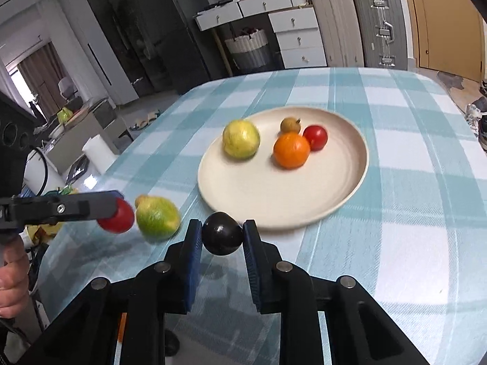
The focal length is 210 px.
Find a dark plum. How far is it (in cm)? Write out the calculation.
Pixel: (222, 233)
Edge pixels: (206, 249), (235, 220)
Size in the image = √((235 − 206)² + (249 − 220)²) = 41 px
Physical size ≈ 2.5 cm
Distance from the camera = focal length × physical size / size in the image = 210 × 2.5 / 41 = 12.8 cm
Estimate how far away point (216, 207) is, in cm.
23.6
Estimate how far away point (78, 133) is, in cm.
113.4
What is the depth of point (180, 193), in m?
0.31
